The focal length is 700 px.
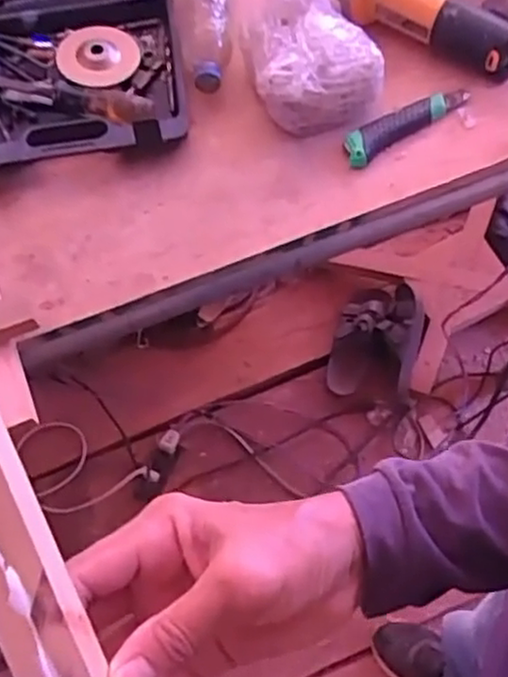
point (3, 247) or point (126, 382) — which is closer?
point (3, 247)

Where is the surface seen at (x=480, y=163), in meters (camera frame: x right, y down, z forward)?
(0.255, -0.196, 0.799)

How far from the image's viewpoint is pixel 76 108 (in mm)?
803

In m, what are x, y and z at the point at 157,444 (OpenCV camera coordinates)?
(-0.193, 0.216, 1.414)

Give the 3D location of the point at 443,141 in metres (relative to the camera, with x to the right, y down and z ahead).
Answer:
(0.216, -0.222, 0.811)

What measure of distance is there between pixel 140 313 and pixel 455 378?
92.2cm

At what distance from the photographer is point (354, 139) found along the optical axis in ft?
2.592

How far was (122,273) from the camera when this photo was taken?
0.761 meters

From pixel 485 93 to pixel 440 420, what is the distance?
0.741 meters

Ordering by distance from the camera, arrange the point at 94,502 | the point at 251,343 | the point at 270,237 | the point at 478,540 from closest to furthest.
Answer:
1. the point at 478,540
2. the point at 270,237
3. the point at 94,502
4. the point at 251,343

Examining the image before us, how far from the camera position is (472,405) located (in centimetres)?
140.8

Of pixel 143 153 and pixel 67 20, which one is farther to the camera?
pixel 67 20

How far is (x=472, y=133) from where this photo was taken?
2.671 ft

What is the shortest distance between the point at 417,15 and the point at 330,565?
0.727 m

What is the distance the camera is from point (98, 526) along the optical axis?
53.51 inches

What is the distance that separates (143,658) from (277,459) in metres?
1.123

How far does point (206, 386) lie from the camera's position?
4.838ft

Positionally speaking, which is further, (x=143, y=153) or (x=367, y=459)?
(x=367, y=459)

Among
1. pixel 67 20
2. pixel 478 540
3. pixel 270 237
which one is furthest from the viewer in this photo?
pixel 67 20

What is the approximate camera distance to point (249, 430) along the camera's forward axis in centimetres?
143.7

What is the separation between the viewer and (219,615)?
0.275 metres

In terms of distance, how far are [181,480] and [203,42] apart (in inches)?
33.64

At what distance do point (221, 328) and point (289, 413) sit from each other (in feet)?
0.780
